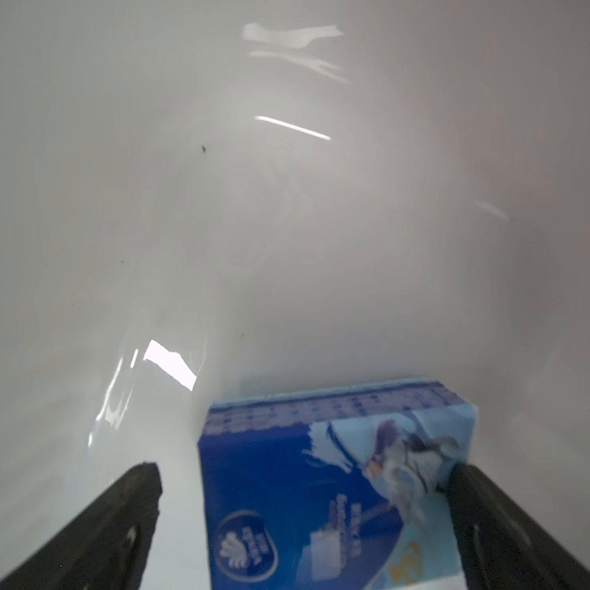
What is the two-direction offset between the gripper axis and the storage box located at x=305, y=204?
Shift 1 mm left and 66 mm up.

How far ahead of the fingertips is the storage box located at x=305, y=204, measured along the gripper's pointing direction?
41 mm from the fingertips.

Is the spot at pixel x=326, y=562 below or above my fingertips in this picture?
The spot at pixel x=326, y=562 appears below the fingertips in the picture.

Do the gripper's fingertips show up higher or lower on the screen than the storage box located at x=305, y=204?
The gripper's fingertips are lower in the picture.

